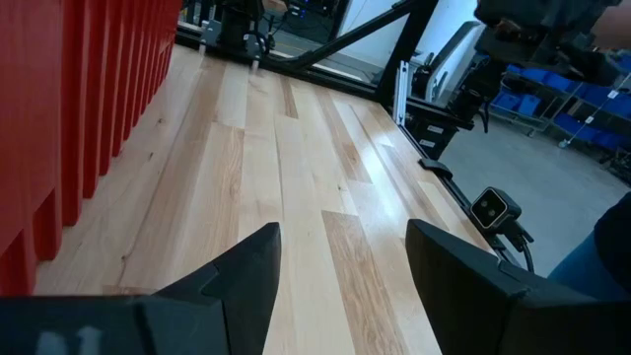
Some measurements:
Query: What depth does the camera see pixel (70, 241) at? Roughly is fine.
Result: Pixel (70, 241) sits 223 millimeters from the camera.
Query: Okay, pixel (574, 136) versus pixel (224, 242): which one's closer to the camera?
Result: Between pixel (574, 136) and pixel (224, 242), the one that comes first in depth is pixel (224, 242).
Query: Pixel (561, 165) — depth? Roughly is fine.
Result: The estimated depth of pixel (561, 165) from the camera is 4509 millimeters.
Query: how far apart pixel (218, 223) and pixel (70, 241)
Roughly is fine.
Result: The distance of pixel (218, 223) from pixel (70, 241) is about 107 millimeters.
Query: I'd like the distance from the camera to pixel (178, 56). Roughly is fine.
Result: The distance between the camera and pixel (178, 56) comes out to 580 millimeters.
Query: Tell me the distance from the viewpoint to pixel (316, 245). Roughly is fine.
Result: From the viewpoint of this photo, pixel (316, 245) is 310 millimeters away.
